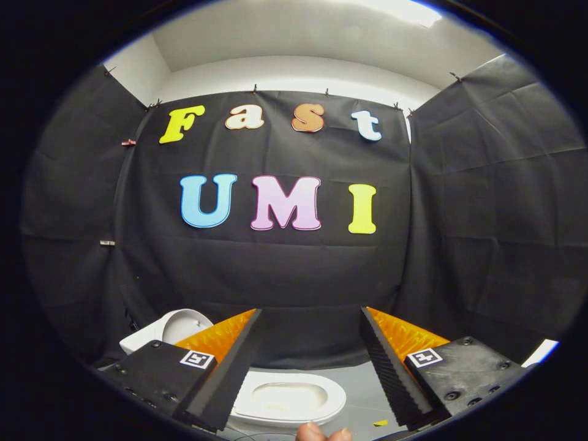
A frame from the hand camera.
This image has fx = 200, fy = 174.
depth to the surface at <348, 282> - 971 millimetres
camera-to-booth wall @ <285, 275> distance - 951 millimetres
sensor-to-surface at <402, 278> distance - 995 millimetres
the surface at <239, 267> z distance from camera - 939 millimetres
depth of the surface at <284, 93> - 1065 millimetres
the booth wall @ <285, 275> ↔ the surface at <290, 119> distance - 1018 millimetres
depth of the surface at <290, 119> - 1048 millimetres
